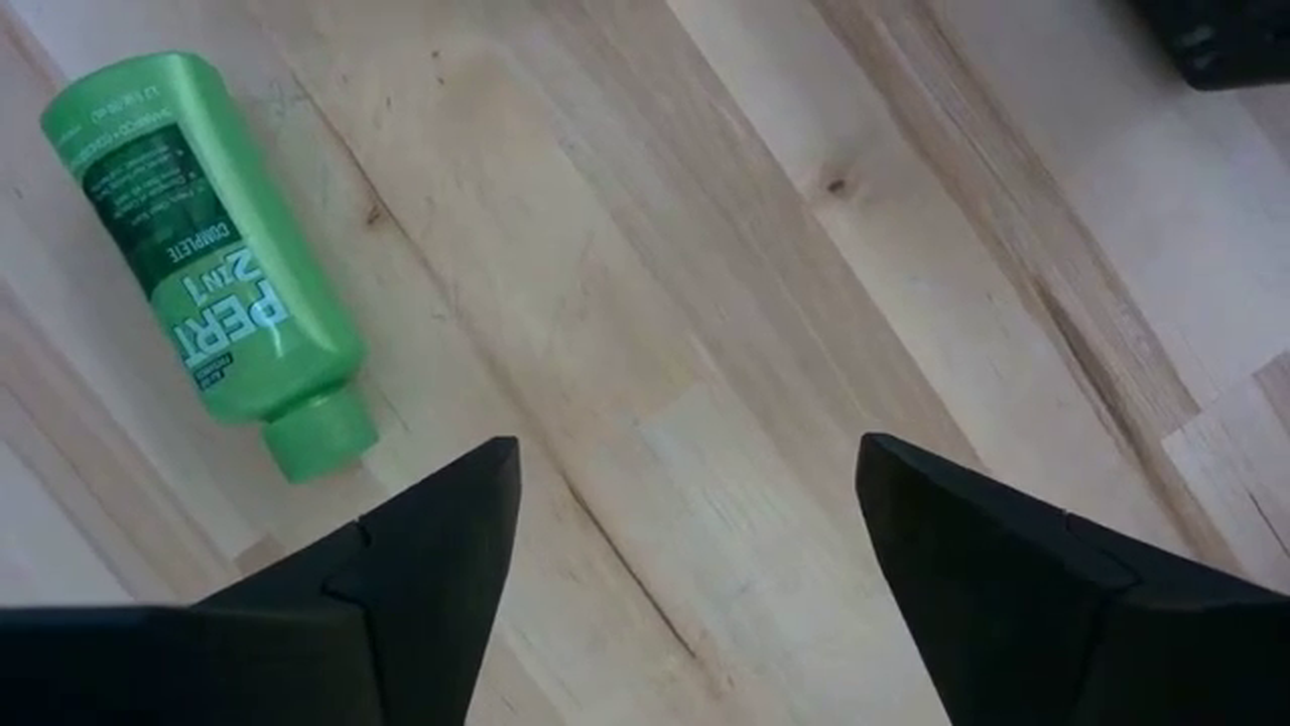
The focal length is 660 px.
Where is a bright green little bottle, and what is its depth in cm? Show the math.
Location: (212, 255)
Opposite edges: (109, 65), (344, 463)
Apparent span = sqrt((344 - 109)^2 + (463 - 65)^2) = 462 px
Physical span ≈ 9.8 cm
Depth = focal length * physical span / apparent span = 660 * 9.8 / 462 = 14.0 cm
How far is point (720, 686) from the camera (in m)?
0.179
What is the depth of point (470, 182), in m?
0.168
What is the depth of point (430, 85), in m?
0.166
